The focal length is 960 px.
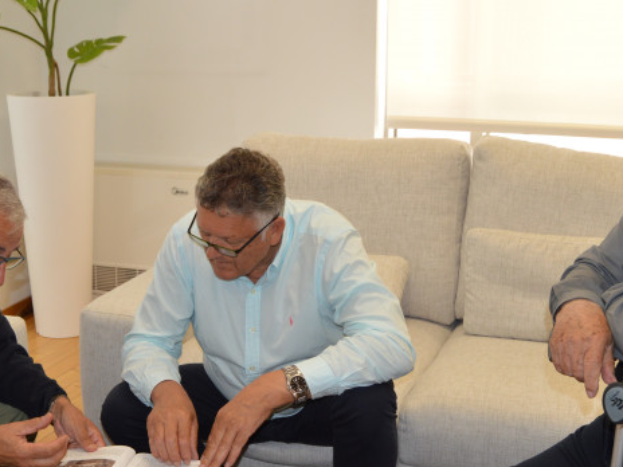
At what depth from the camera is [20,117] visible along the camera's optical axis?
369 cm

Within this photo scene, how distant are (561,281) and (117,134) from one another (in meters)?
2.88

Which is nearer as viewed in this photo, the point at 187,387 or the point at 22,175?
the point at 187,387

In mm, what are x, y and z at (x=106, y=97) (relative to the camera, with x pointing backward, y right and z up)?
(-4400, -941, 625)

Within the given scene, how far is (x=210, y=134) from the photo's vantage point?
4.29 m

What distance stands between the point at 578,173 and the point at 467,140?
126 cm

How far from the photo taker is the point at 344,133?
4.11 metres

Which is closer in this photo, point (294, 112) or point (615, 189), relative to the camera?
point (615, 189)

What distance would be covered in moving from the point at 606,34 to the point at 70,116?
2.08 m

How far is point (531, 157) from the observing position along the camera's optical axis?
286 centimetres

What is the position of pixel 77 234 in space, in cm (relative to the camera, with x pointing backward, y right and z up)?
(-389, -96, 0)

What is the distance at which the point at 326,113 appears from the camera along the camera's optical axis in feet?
13.5

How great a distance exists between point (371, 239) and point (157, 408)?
1.17m

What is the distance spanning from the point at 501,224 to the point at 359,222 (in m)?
0.42

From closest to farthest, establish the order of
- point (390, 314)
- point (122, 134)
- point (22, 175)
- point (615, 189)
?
point (390, 314), point (615, 189), point (22, 175), point (122, 134)

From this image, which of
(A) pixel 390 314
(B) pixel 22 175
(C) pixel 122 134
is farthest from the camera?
(C) pixel 122 134

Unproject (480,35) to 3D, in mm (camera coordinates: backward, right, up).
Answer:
(-3893, 670, 788)

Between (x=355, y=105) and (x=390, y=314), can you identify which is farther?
(x=355, y=105)

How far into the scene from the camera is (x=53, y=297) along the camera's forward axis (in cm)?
393

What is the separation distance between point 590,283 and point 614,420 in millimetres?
456

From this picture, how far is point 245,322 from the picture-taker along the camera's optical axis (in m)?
2.18

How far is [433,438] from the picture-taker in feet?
7.54

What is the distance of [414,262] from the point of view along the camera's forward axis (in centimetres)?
290
